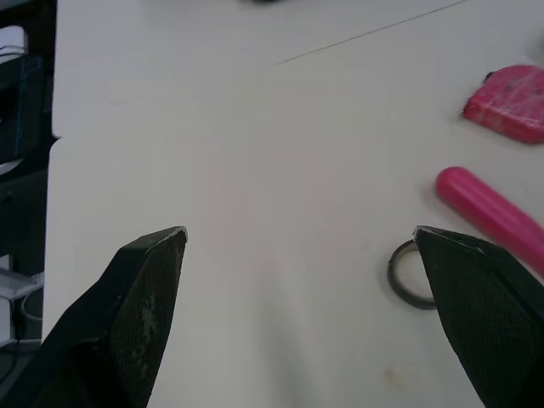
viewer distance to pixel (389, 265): 206 mm
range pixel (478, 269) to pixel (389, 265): 139 mm
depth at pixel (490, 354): 68 mm
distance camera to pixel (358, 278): 210 mm
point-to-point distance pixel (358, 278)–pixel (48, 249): 247 mm
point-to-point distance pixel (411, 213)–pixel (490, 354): 165 mm
